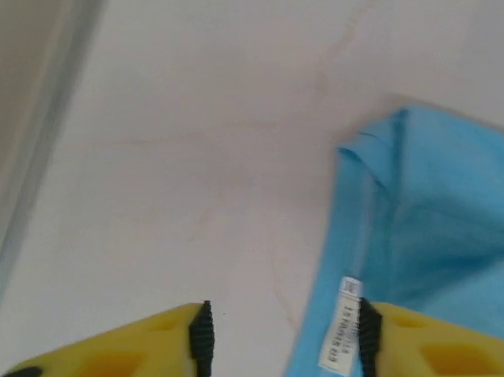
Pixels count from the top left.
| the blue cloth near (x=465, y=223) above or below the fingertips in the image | Above. |
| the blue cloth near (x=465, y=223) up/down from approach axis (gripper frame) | 4.0 cm down. |
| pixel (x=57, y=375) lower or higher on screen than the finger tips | Lower. |
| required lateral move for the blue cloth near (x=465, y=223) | Right. |
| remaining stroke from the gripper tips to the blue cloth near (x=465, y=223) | 10.6 cm. |
